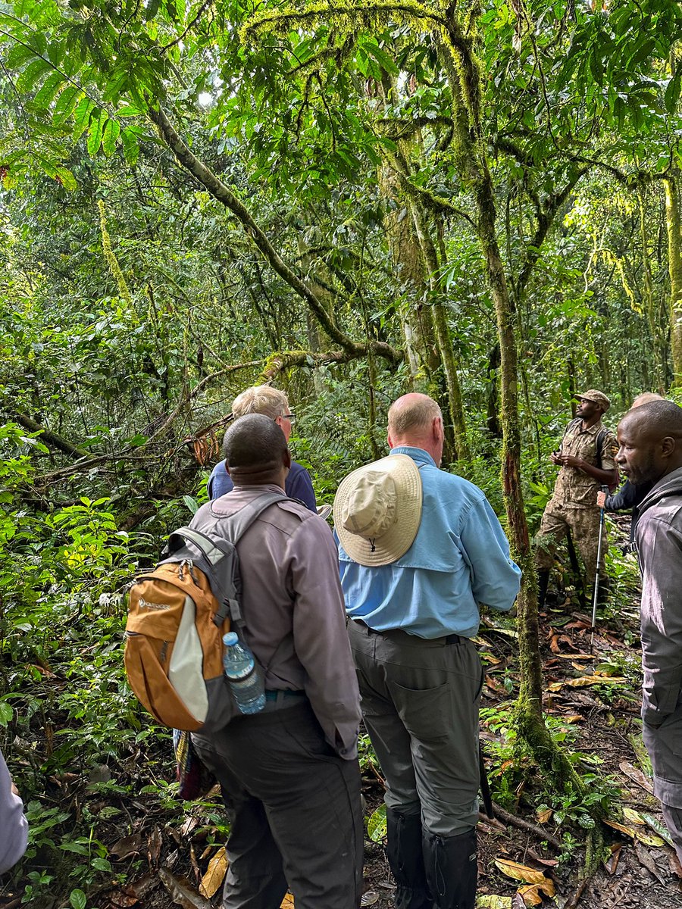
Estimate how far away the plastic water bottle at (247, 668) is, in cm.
202.1
